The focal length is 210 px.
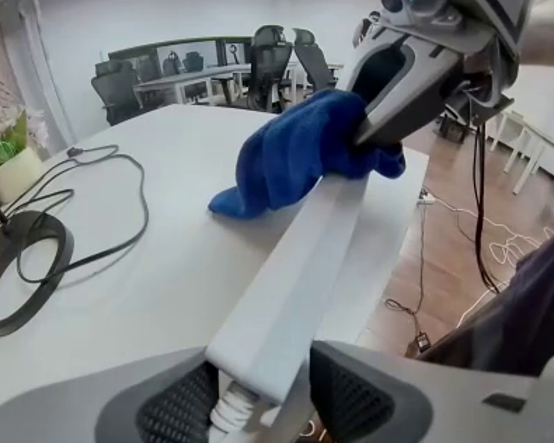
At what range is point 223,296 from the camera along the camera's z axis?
136 mm

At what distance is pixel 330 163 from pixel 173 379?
143 mm

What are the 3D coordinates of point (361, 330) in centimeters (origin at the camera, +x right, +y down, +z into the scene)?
(5.3, 6.7, 11.8)

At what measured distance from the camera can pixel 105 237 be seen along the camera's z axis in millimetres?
176

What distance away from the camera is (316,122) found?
129 millimetres

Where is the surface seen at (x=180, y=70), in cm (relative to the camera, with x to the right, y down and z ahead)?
(-170.5, -279.8, 323.7)

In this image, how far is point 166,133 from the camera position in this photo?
1.339 ft

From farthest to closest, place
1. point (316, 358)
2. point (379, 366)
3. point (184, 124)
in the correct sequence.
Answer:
point (184, 124) → point (316, 358) → point (379, 366)

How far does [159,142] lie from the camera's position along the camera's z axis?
370 millimetres

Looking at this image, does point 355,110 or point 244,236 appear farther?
point 244,236

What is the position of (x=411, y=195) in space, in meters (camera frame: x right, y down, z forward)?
(0.157, -0.032, 0.228)

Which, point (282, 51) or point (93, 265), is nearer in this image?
point (93, 265)

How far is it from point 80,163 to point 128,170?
18.2 centimetres

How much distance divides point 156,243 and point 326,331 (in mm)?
157

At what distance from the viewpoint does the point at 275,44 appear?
150.3 cm

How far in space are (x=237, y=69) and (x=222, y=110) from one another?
2649mm

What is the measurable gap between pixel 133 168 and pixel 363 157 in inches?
12.62

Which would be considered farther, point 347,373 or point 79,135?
point 79,135

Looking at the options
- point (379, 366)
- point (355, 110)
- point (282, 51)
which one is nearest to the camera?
point (379, 366)

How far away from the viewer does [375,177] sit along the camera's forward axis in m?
0.255

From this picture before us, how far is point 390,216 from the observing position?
19.8cm

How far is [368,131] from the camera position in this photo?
0.133 meters

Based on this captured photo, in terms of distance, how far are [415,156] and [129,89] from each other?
312.8 cm
